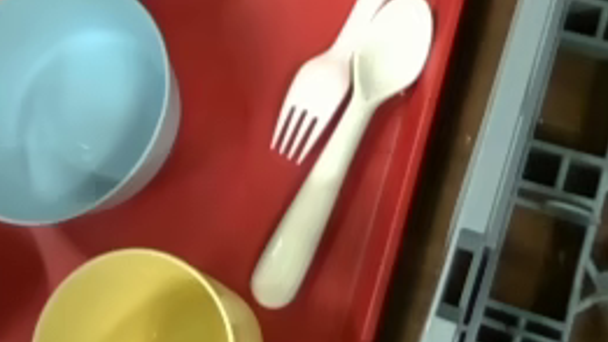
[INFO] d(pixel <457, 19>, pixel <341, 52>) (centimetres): 5.7
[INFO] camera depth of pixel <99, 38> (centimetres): 38.4
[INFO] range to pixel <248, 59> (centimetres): 37.6
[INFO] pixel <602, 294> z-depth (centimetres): 30.5
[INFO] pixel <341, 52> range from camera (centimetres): 35.9
